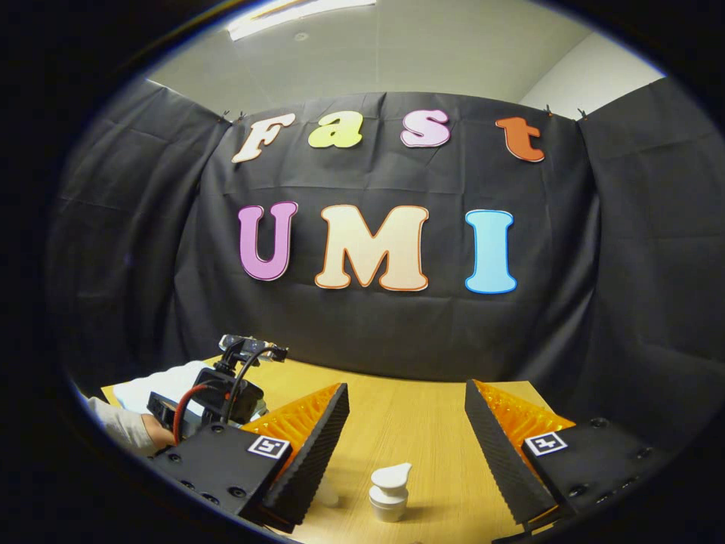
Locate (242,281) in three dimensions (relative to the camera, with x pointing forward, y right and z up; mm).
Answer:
(901, -494, -39)

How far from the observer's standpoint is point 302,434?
8.5 centimetres

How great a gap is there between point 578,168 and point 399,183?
726 millimetres

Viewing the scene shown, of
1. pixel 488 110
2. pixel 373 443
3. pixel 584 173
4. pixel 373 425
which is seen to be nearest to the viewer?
pixel 373 443

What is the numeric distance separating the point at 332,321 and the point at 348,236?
1.083 ft

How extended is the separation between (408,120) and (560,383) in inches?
52.21

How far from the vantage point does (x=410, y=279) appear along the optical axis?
0.745 meters

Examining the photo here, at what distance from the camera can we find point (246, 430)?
0.260 ft

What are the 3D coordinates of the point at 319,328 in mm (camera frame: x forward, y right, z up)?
(821, -155, -221)

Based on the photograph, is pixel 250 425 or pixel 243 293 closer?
pixel 250 425

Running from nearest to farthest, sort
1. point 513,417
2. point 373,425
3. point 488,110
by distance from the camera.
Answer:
point 513,417 < point 373,425 < point 488,110

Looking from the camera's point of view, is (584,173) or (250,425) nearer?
(250,425)

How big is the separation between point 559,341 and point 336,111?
4.652 ft

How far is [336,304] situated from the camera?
0.803 m

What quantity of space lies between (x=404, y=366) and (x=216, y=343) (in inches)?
34.27

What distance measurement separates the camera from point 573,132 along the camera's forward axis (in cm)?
56.4

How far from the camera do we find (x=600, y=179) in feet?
1.646

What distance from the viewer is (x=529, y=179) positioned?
2.092 ft

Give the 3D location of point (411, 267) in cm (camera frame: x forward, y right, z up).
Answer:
(74.8, 15.3, 1.5)

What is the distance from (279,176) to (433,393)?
106.9 centimetres

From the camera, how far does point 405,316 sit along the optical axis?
0.743m

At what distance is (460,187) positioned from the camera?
28.58 inches

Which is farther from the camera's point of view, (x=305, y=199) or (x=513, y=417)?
(x=305, y=199)
